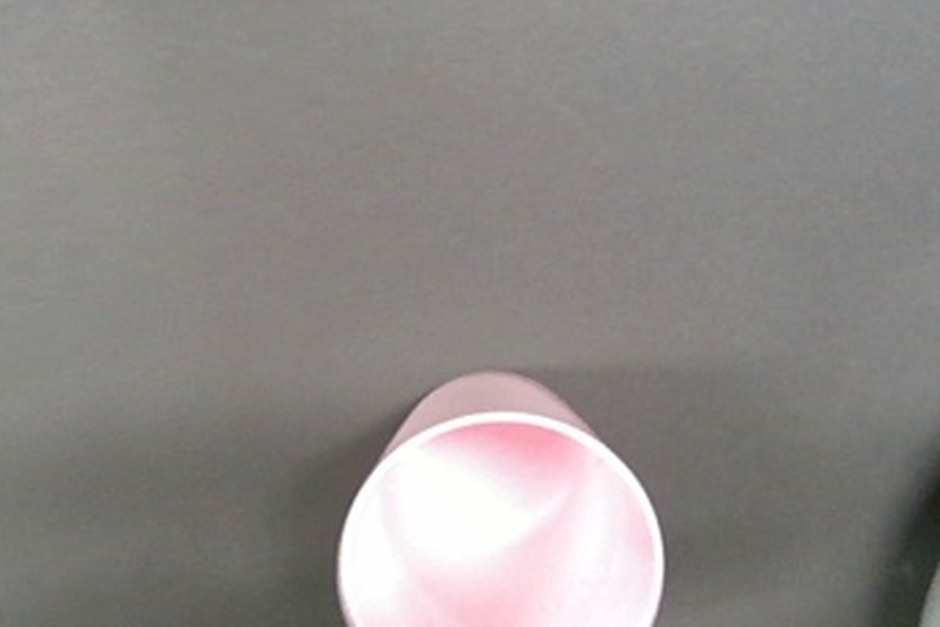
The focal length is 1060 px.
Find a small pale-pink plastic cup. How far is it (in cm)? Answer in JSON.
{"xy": [501, 546], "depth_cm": 31.5}
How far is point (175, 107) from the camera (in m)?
0.311
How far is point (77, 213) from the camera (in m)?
0.318
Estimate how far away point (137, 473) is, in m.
0.333
